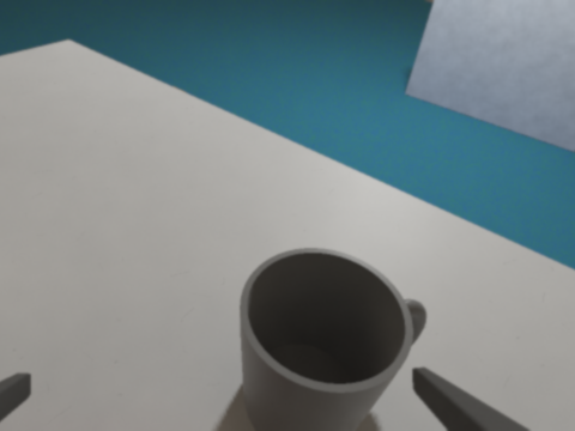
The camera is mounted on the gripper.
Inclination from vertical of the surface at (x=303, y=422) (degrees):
4
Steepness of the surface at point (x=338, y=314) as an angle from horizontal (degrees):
86
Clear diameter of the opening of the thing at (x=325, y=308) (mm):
80
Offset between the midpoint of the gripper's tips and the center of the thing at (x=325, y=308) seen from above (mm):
85
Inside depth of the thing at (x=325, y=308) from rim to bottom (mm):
87
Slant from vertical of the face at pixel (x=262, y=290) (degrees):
3
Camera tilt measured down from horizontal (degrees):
40
